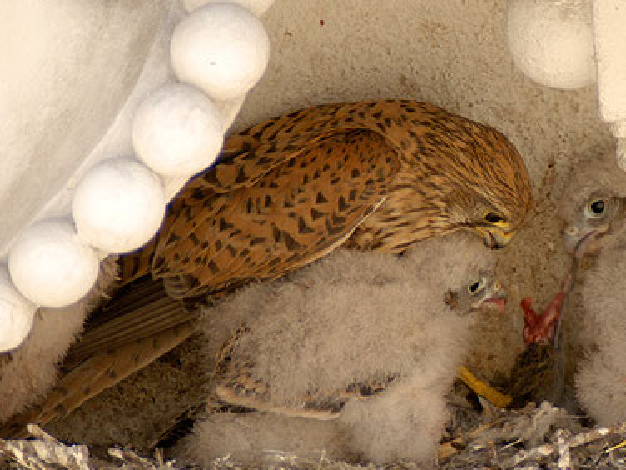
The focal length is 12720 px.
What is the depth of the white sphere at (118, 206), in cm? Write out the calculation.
Endpoints: (118, 157), (118, 253)
Actual span ≈ 5.1 cm
Span in pixels = 253 - 157 = 96 px
Depth = focal length · actual span / span in pixels = 12720 · 5.1 / 96 = 675.7 cm
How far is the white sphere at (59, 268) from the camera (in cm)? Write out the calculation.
Endpoints: (6, 262), (100, 261)
Actual span ≈ 5.0 cm
Span in pixels = √((100 - 6)² + (262 - 261)²) = 94 px
Depth = focal length · actual span / span in pixels = 12720 · 5.0 / 94 = 676.6 cm
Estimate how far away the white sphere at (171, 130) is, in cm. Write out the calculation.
Endpoints: (177, 82), (177, 177)
Actual span ≈ 5.1 cm
Span in pixels = 177 - 82 = 95 px
Depth = focal length · actual span / span in pixels = 12720 · 5.1 / 95 = 682.9 cm
